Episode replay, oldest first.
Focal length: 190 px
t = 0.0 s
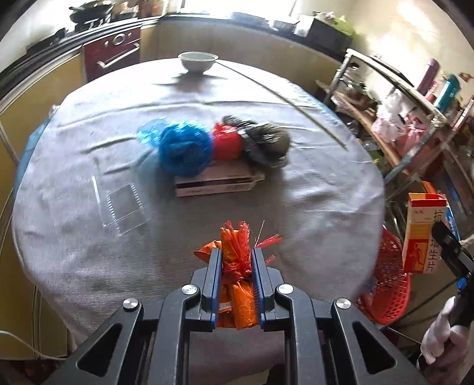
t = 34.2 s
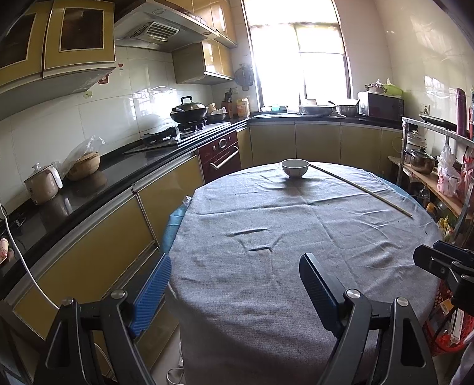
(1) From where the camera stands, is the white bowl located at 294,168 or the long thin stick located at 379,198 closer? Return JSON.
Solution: {"result": "long thin stick"}
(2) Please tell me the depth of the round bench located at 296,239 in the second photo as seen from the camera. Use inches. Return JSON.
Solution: {"result_in": 17.0}
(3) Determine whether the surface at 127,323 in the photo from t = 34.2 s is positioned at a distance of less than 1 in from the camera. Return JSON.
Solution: {"result": false}
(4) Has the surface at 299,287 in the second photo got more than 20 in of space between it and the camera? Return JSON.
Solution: {"result": false}
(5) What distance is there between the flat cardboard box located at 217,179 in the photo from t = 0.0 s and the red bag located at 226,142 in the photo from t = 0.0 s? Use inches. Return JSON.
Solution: {"result_in": 2.0}
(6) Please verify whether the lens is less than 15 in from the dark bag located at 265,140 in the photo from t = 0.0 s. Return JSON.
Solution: {"result": true}
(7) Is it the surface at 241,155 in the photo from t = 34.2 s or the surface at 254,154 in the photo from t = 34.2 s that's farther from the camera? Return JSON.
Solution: {"result": "surface at 254,154 in the photo from t = 34.2 s"}
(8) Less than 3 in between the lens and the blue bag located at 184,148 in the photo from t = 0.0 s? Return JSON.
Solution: {"result": false}
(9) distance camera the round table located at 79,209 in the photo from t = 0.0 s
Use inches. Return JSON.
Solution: {"result_in": 7.5}
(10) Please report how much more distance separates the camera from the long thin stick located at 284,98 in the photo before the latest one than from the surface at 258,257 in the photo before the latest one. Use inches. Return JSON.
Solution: {"result_in": 15.9}
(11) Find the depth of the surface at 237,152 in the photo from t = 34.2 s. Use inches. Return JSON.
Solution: {"result_in": 56.0}
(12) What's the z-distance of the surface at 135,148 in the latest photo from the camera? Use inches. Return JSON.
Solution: {"result_in": 41.3}
